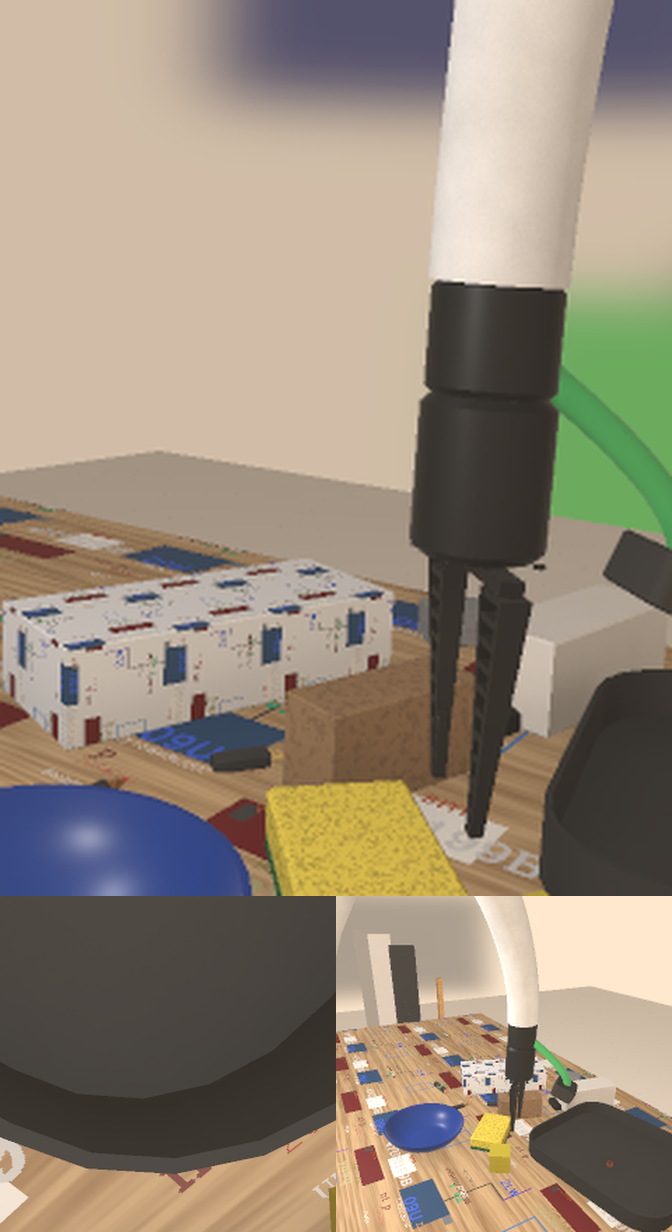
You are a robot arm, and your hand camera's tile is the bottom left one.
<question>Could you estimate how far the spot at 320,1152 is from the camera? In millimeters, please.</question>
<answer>136</answer>
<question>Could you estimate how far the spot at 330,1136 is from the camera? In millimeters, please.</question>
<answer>135</answer>
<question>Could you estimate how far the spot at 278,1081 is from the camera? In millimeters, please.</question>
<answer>108</answer>
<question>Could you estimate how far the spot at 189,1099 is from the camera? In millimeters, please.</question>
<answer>112</answer>
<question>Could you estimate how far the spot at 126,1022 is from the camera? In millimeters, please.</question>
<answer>109</answer>
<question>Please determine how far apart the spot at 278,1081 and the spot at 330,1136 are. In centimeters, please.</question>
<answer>3.5</answer>
